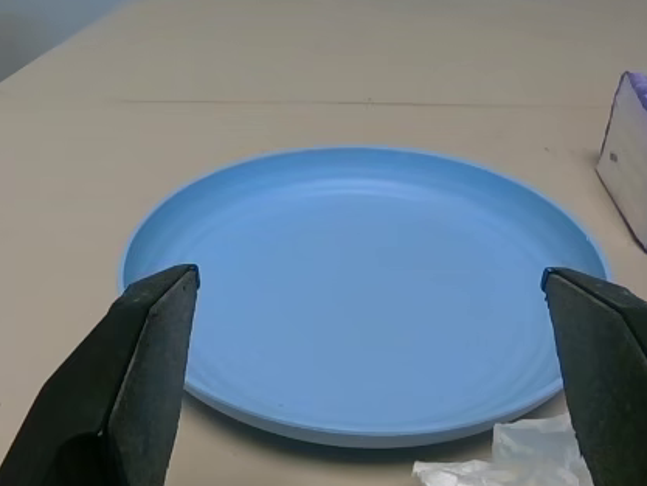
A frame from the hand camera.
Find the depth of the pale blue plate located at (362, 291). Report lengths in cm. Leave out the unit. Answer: 26.2
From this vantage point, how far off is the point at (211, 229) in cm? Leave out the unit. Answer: 29.6
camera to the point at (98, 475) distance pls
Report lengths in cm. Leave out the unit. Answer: 7.9
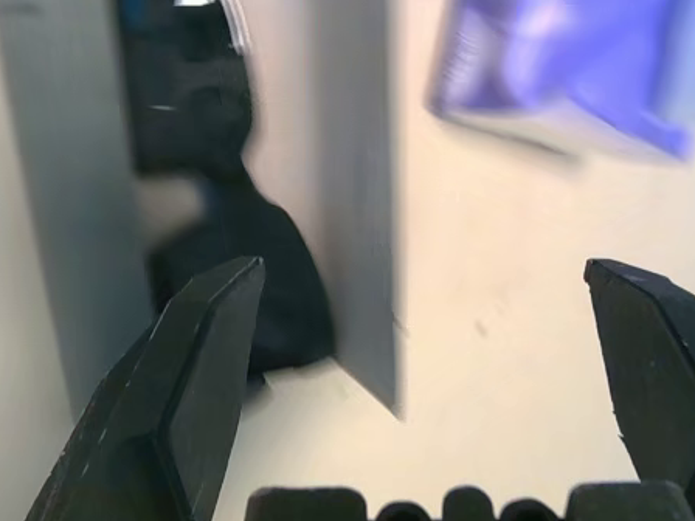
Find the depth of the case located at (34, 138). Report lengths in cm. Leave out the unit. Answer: 14.0
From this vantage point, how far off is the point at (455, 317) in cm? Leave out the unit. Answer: 28.0
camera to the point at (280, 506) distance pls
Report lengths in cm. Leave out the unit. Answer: 6.3
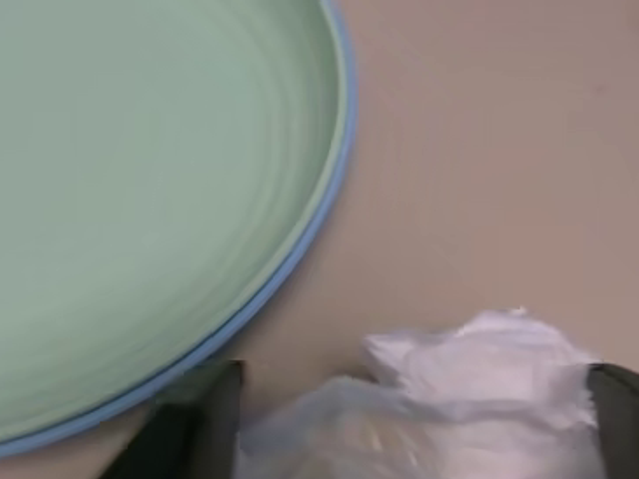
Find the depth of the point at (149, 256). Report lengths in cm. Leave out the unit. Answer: 18.0
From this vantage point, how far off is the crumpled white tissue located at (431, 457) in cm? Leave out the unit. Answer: 12.5
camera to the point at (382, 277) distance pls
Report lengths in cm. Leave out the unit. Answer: 18.2
